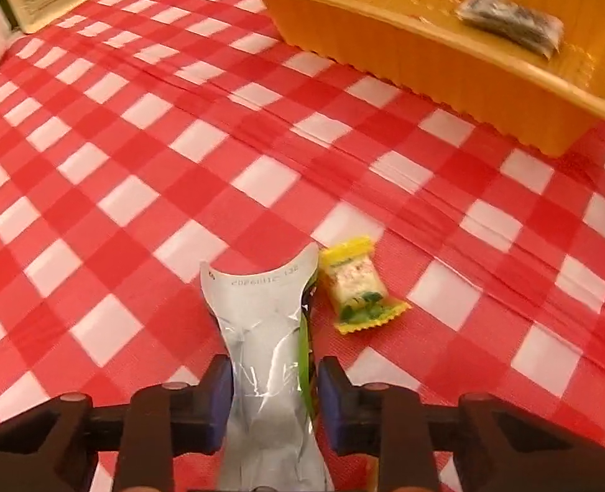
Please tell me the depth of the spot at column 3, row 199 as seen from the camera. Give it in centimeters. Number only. 25.7
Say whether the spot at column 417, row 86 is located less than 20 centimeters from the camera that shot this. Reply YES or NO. NO
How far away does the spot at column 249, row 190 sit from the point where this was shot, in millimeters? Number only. 244
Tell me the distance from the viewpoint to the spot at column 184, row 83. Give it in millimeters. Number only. 302
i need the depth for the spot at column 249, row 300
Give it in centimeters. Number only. 16.9
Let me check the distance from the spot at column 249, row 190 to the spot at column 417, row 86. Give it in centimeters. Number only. 13.0
